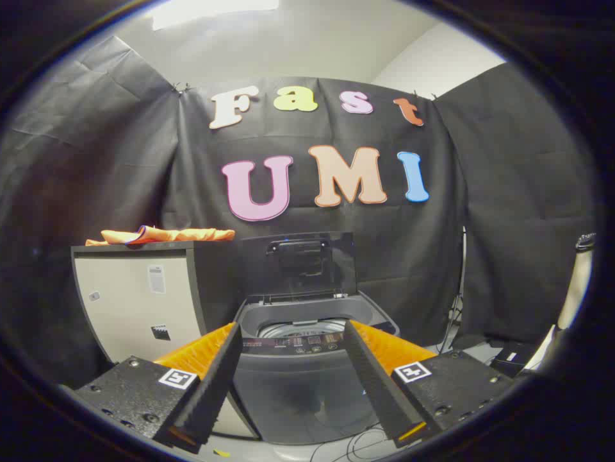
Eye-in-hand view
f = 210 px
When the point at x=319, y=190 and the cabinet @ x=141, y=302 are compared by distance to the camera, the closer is the cabinet @ x=141, y=302.
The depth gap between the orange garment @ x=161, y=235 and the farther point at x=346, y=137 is 55 centimeters.
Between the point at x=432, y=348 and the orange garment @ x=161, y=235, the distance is 140 centimeters.
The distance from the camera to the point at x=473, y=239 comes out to 88 centimeters.
